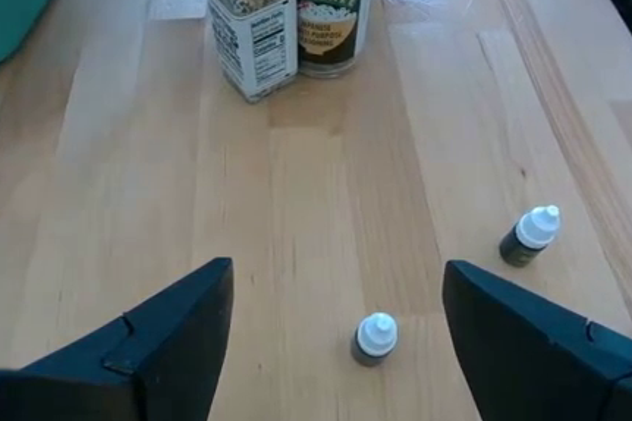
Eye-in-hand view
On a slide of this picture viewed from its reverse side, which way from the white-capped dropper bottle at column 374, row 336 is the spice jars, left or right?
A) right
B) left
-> A
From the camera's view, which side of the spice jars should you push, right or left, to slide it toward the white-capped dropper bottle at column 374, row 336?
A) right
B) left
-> B
